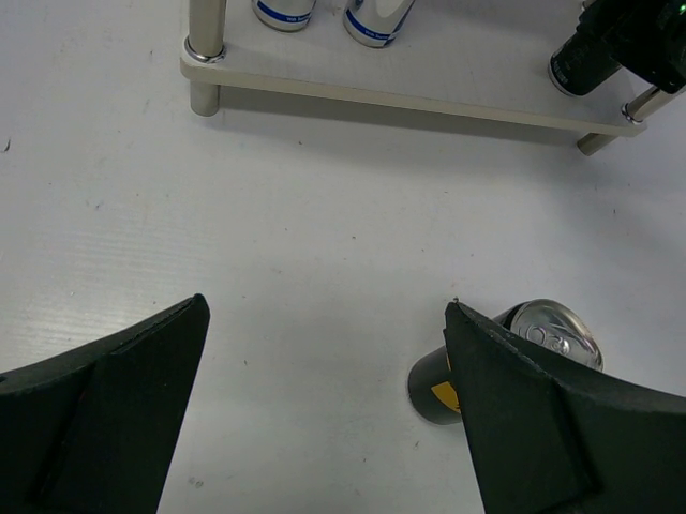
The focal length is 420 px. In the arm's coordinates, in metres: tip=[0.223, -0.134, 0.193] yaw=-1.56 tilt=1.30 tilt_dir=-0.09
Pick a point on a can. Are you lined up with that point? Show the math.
Can: at (282, 15)
Where the gripper would land if it went straight down: (249, 373)
Offset right in the picture ≈ -0.013 m, ignoring height (the point only appears right of the landing spot because of the viewpoint)
Offset up in the picture ≈ 0.270 m
Picture right, in the arm's axes = (cos(yaw), sin(yaw)) = (cos(-1.56), sin(-1.56)) = (0.011, -1.000)
Picture up, in the arm's axes = (-sin(yaw), cos(yaw)) = (1.000, 0.011)
Move = offset right · picture right + offset up · picture up = -0.013 · (0.011, -1.000) + 0.270 · (1.000, 0.011) = (0.270, 0.016) m
Goal = tip + move = (0.223, -0.134) + (0.270, 0.016) = (0.493, -0.118) m
Length of the move = √(0.270² + 0.016²) = 0.270 m
Lined up (within 0.02 m)? 0.270 ≥ 0.02, so no
